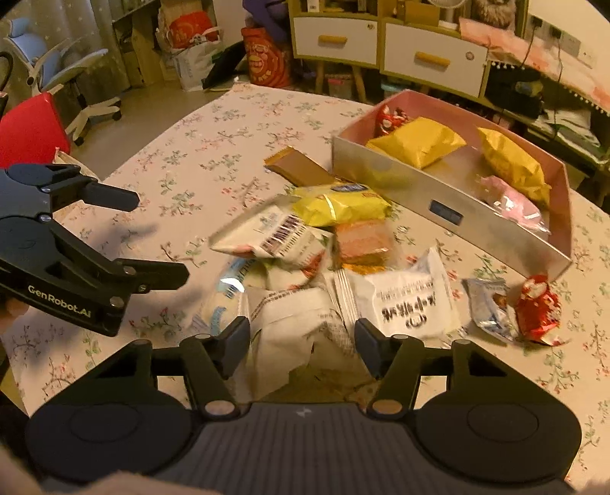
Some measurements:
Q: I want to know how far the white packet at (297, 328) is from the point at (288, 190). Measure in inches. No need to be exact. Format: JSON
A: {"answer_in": 7}
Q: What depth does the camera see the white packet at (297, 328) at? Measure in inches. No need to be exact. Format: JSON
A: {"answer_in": 5}
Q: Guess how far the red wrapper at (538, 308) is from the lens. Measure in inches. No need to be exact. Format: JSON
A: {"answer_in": 6}
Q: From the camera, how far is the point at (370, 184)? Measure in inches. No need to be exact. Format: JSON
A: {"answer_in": 10}
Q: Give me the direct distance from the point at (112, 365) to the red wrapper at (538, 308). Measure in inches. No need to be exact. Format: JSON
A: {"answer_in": 10}
